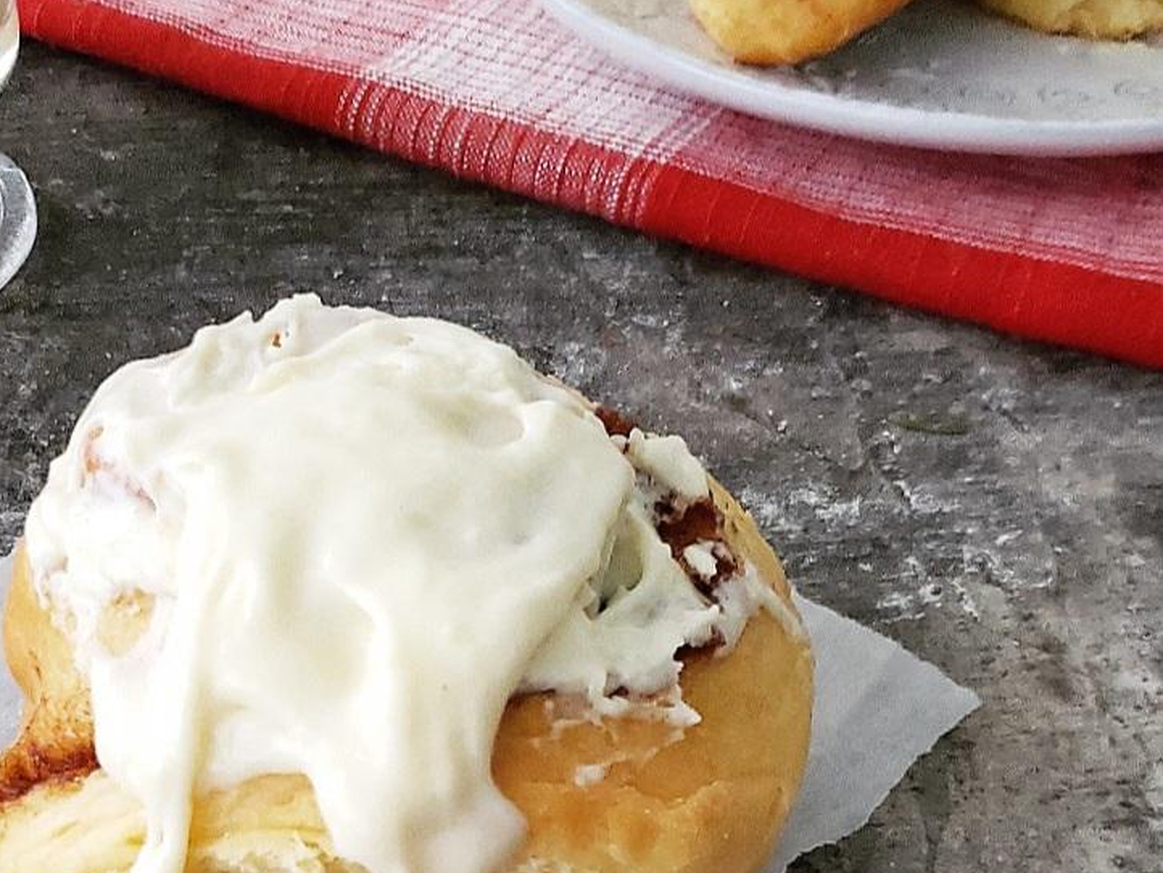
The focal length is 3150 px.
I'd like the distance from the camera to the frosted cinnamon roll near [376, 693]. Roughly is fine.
It's 36cm away.
